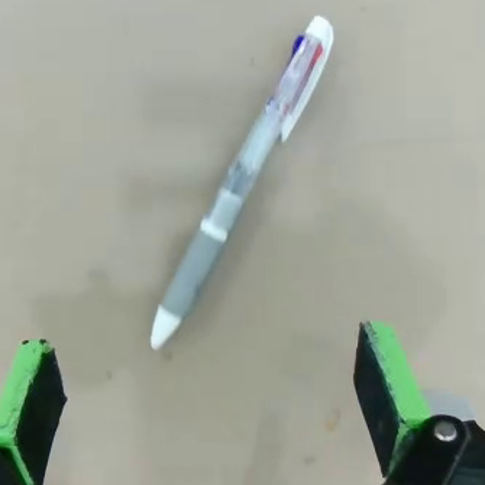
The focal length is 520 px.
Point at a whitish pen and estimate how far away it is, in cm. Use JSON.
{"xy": [243, 191], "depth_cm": 20.0}
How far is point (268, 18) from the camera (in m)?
0.198
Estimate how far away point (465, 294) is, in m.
0.212
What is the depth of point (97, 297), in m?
0.210
